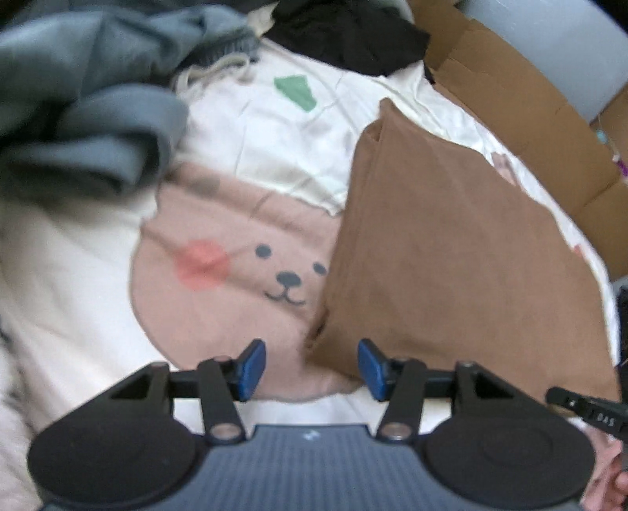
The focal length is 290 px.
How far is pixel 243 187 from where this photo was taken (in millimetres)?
217

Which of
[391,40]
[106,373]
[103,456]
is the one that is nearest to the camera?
[103,456]

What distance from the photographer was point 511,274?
243 mm

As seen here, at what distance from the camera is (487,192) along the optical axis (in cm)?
29.1

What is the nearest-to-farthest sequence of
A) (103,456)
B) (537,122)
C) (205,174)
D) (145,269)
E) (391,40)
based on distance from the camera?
(103,456) → (145,269) → (205,174) → (391,40) → (537,122)

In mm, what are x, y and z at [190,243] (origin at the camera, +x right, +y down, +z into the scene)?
(-81, -15, 186)

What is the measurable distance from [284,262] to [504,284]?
8.09 inches

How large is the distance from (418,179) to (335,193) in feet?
0.282

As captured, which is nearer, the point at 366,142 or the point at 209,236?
the point at 209,236

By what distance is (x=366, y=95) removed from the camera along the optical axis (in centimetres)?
32.0

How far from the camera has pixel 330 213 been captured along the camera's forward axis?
0.754ft

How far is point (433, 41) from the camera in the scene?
509mm

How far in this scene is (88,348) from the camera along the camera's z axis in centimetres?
12.9

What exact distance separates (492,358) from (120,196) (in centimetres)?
31.0

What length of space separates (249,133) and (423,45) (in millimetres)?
365

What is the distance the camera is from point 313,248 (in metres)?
0.211

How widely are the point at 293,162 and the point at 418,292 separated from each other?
147mm

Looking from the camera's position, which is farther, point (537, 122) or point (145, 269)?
point (537, 122)

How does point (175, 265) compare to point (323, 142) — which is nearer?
point (175, 265)

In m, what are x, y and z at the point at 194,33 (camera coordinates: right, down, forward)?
(-0.111, -0.223, 0.196)

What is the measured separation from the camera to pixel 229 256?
0.190 metres

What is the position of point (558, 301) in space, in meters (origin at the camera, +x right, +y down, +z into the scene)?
(0.319, 0.046, 0.269)

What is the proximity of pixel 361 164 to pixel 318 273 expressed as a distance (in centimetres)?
11.2
